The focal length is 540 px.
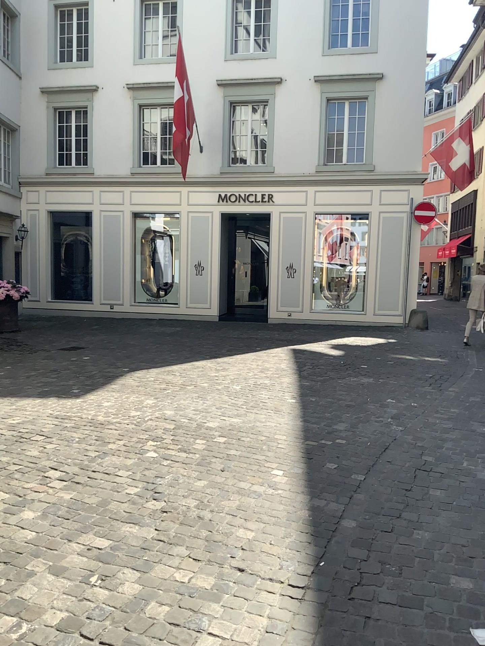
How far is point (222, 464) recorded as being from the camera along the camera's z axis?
3791 mm

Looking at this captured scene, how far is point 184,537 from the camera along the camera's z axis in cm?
280

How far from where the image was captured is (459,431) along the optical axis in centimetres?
473

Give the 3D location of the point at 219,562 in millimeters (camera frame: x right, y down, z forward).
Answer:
(-114, 1160, 2586)

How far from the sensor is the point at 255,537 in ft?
9.28

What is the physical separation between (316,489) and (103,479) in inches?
53.6

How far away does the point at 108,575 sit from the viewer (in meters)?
2.45

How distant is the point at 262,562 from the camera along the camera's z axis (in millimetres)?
2604

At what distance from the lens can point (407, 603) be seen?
2312 mm

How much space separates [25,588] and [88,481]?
3.55ft

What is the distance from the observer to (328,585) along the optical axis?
8.00 ft

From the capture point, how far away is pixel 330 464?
3885 mm

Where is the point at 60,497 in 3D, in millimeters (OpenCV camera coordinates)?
(-1082, 1042, 3189)

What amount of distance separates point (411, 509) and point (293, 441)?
4.21ft

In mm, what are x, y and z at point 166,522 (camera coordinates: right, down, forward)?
(-420, 1101, 2947)
